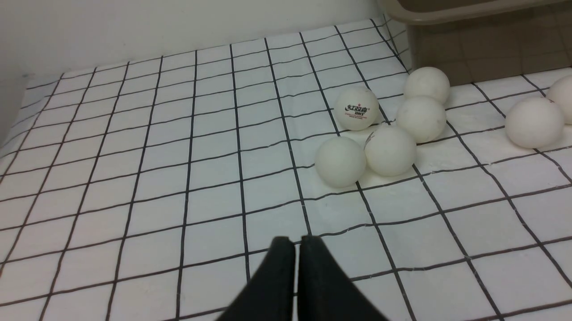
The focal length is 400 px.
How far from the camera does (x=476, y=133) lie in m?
0.344

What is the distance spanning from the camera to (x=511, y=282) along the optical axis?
0.791 ft

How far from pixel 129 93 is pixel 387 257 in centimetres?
36.3

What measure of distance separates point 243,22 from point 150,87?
0.518 ft

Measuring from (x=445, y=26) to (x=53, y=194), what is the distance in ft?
1.205

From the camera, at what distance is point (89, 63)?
56.4 centimetres

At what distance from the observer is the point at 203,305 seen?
0.251 metres

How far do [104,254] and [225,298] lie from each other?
0.104 meters

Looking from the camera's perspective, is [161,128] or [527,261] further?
[161,128]

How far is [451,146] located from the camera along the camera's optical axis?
0.335 metres

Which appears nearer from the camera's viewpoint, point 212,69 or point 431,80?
point 431,80

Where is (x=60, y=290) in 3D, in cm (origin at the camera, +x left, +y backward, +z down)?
(15.6, -27.9, 8.6)

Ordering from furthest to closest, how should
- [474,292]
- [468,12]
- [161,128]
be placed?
1. [161,128]
2. [468,12]
3. [474,292]

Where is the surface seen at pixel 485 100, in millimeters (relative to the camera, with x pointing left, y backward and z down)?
(-184, -378, -61)

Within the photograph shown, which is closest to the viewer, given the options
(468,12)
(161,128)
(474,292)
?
(474,292)

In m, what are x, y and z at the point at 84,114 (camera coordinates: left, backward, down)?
(0.229, -0.457, -0.057)

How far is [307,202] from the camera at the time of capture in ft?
0.997

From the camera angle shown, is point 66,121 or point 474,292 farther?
point 66,121

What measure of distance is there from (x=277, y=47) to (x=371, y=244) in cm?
33.6

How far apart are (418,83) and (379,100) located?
46 mm

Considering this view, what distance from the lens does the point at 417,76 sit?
36.3 centimetres

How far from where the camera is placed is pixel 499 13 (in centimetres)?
32.1

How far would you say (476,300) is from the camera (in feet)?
0.771
